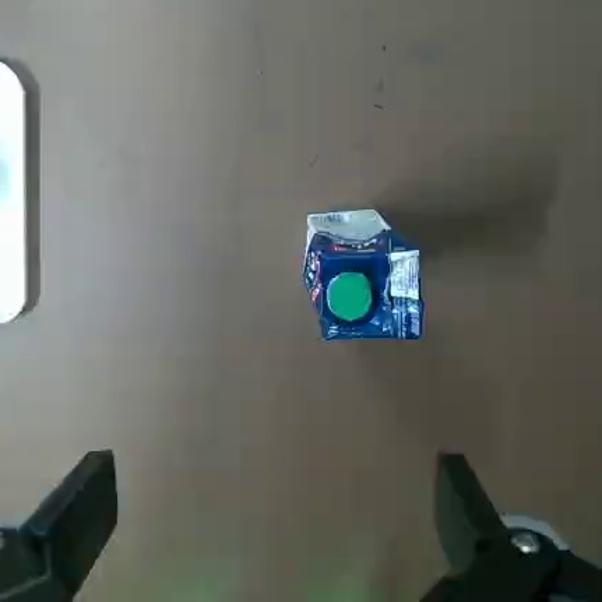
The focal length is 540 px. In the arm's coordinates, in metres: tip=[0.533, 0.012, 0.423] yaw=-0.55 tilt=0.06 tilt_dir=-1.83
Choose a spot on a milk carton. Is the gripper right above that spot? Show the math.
Milk carton: at (362, 294)
Spot straight below the gripper: (295, 252)
Offset right in the image ~ 0.049 m
Offset up in the image ~ -0.003 m
Image right, in the arm's axes = (cos(yaw), sin(yaw)) = (cos(-0.55), sin(-0.55)) = (0.853, -0.523)
Image up, in the arm's axes = (-sin(yaw), cos(yaw)) = (0.523, 0.853)
Move = offset right * image right + offset up * image up = 0.049 * (0.853, -0.523) + (-0.003) * (0.523, 0.853) = (0.040, -0.028) m
Goal = tip + move = (0.533, 0.012) + (0.040, -0.028) = (0.573, -0.016) m
Length of the move = sqrt(0.040**2 + (-0.028)**2) = 0.049 m
Lined up (within 0.02 m)? 0.049 >= 0.02, so no
